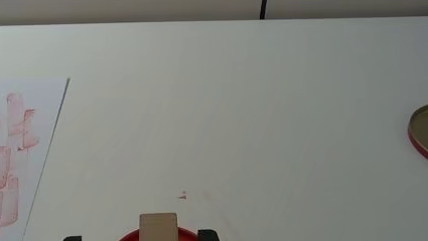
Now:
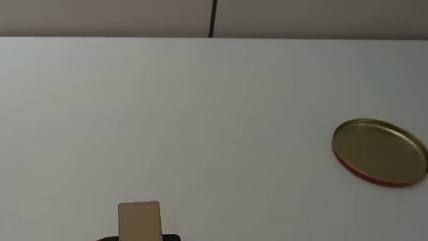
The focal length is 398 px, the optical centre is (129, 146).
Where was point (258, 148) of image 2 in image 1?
[319, 136]
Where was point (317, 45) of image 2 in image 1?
[384, 23]
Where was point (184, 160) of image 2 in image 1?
[236, 149]
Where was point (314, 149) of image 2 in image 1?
[386, 137]
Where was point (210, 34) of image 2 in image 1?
[262, 15]
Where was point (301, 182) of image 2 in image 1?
[372, 173]
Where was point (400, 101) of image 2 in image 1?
out of view
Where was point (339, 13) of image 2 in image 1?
out of view
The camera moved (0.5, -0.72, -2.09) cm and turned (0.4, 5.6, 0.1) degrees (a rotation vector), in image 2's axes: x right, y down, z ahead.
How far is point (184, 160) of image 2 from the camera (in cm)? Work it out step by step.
Match in image 1: (236, 149)
Lens distortion: small
Without the rotation = (236, 149) rotated by (-0.4, -5.6, -0.1) degrees = (195, 152)
Shift in x = 195 - 184 = 11 px
Pixels from centre = 195 - 129 = 66 px
Depth = (focal length * move right - pixels from centre * move ahead) / shift = (398 * 0.5 - 66 * (-2.09)) / 11 = (199 - (-137.94)) / 11 = 336.94 / 11 = 30.6 cm
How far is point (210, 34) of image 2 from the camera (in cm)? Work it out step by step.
Match in image 1: (262, 15)
Lens distortion: small
Without the rotation = (262, 15) rotated by (-0.4, -5.6, -0.1) degrees = (220, 21)
Shift in y = 21 - 34 = -13 px
Pixels from centre = 21 - 146 = -125 px
Depth = (focal length * move down - pixels from centre * move ahead) / shift = (398 * (-0.72) - (-125) * (-2.09)) / (-13) = (-286.56 - 261.25) / (-13) = -547.81 / (-13) = 42.1 cm
